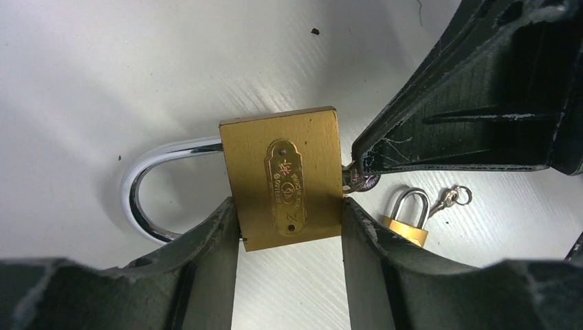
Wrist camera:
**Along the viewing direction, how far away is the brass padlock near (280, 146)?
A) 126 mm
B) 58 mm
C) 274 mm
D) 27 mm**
A)

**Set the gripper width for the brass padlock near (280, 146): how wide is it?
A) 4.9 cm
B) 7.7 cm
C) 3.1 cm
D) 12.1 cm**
A)

